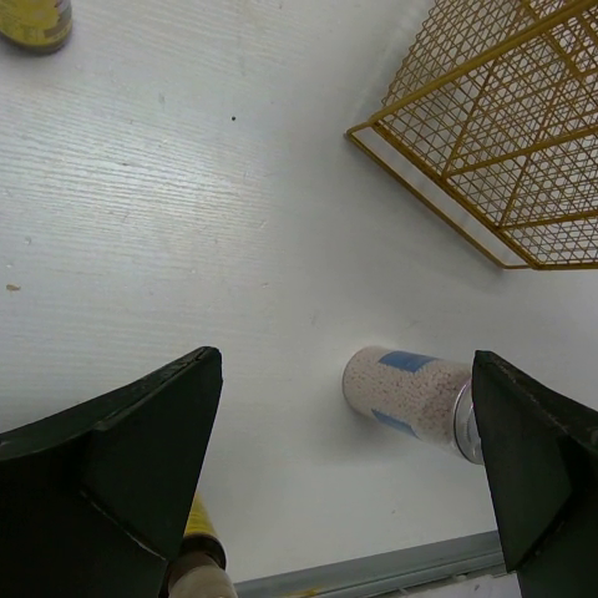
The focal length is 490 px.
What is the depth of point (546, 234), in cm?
52.6
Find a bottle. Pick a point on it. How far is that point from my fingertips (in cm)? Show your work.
Where the fingertips would meet: at (344, 358), depth ~ 14.9 cm
Bottle: at (414, 393), depth ~ 32.7 cm
Ahead = object depth - fingertip depth = 32.7 - 14.9 = 17.8 cm
Right of the fingertips ~ 4.0 cm
Down from the fingertips ~ 4.3 cm
Straight-line distance = sqrt(ahead**2 + right**2 + down**2) = sqrt(17.8**2 + 4.0**2 + 4.3**2) = 18.7 cm
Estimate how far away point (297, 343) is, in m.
0.385
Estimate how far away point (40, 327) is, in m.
0.297
